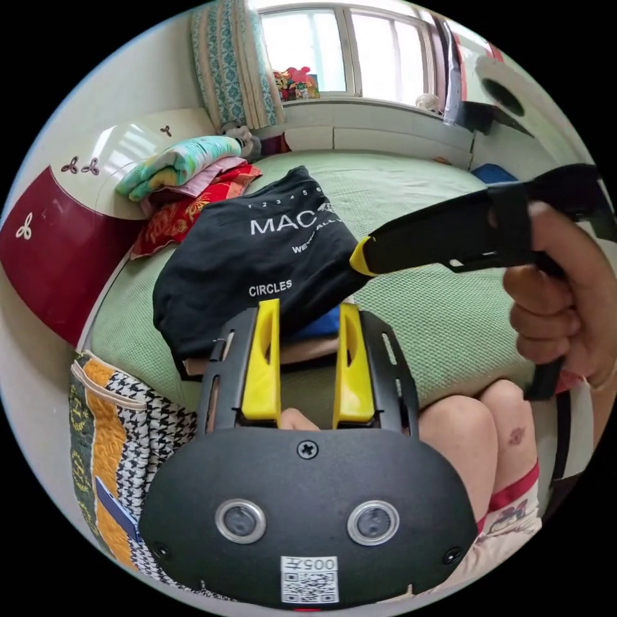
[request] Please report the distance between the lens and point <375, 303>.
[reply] 29.5 cm.
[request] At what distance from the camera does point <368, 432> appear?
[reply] 5.1 cm.
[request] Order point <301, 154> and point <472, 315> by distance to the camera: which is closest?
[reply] Point <472, 315>.
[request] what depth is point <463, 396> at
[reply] 20.7 cm.
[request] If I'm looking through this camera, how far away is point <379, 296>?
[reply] 30.0 cm.
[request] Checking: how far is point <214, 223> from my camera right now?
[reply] 25.5 cm.
